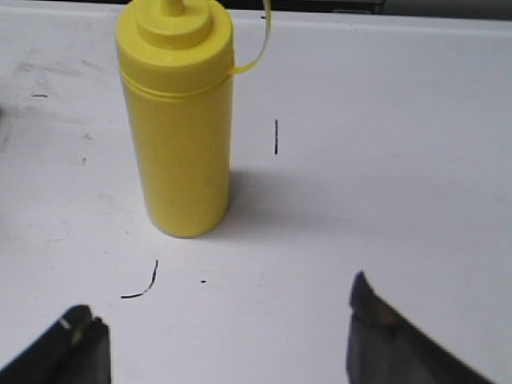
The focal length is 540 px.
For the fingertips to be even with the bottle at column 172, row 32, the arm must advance 17.0 centimetres.
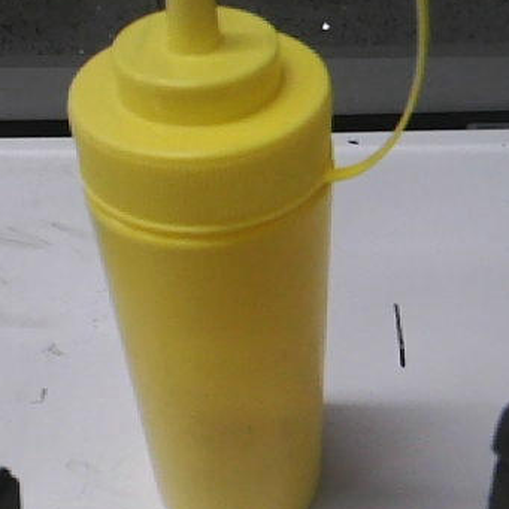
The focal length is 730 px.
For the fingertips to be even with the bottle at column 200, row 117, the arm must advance 5.8 centimetres.
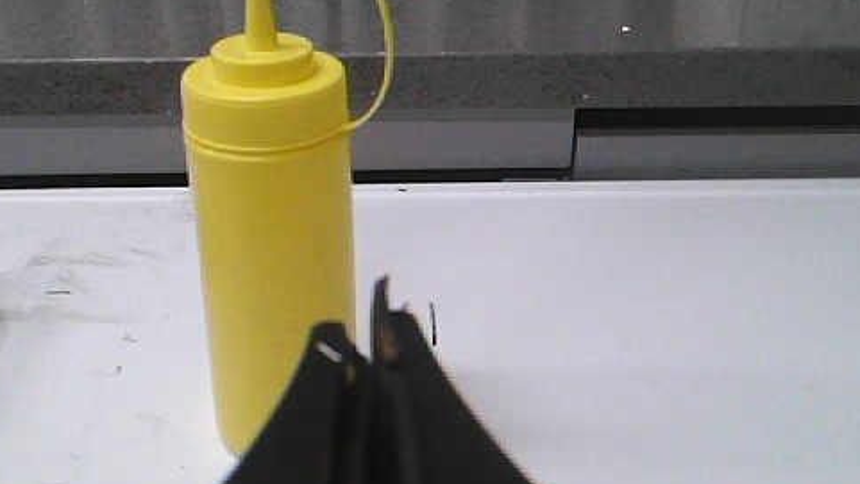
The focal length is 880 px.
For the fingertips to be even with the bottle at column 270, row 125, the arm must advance 18.7 centimetres.
